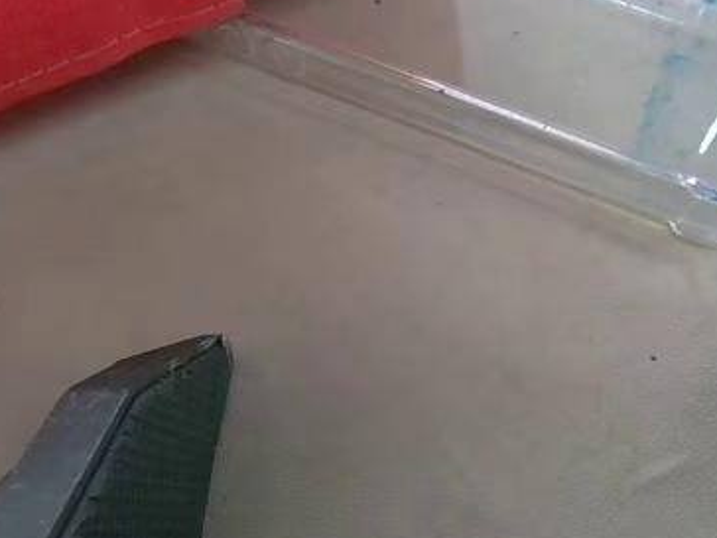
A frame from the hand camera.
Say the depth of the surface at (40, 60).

It's 11.1 cm away.

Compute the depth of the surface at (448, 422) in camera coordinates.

Depth: 9.8 cm.

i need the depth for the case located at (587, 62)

About 13.0 cm.

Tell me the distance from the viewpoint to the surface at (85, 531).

The camera is 6.3 cm from the surface at (85, 531).

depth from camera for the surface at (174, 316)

10.3 cm, roughly.

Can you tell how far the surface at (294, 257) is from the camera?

About 11.2 cm from the camera.

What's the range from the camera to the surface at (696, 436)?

Roughly 9.5 cm from the viewpoint.

